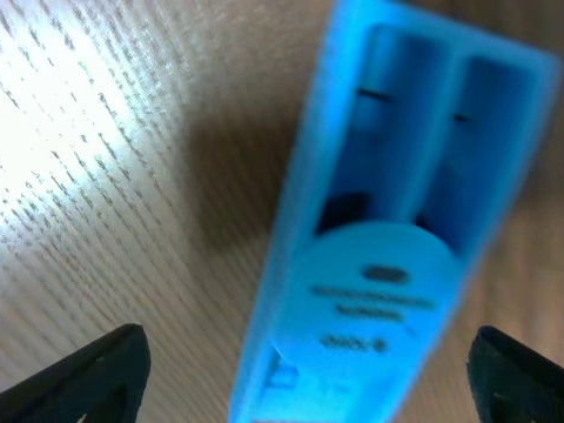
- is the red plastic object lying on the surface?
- it's blue, not red.
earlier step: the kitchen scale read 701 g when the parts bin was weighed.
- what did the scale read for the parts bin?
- 701 g
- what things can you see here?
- a blue plastic object with a rounded part and open slots, a brown wood-grain surface, and two dark gripper tips at the bottom corners.
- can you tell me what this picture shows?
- a blurry close-up of a blue plastic object with recessed slots and some raised markings on a brown wood-grain surface, with dark gripper tips at the lower edges.
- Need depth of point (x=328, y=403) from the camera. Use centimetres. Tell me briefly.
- Roughly 14.1 cm from the viewpoint.
